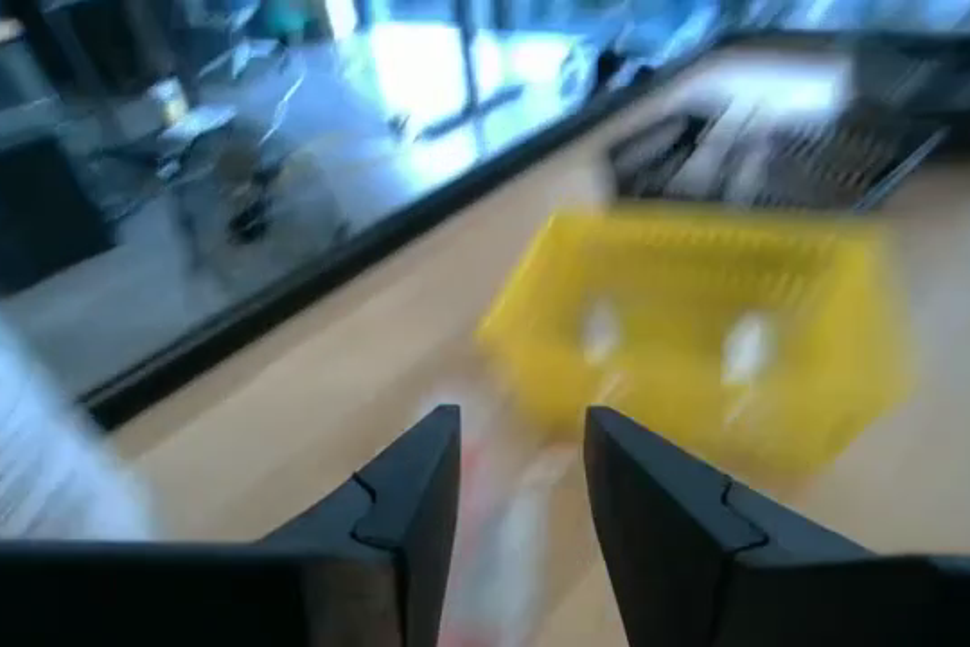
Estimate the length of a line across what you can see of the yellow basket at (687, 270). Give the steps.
True size ≈ 15.3 cm
Opposite edges: (487, 315), (903, 360)
Size in the image = √((903 − 487)² + (360 − 315)²) = 418 px
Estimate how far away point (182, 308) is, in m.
1.863
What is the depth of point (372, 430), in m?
0.282
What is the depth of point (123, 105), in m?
2.928
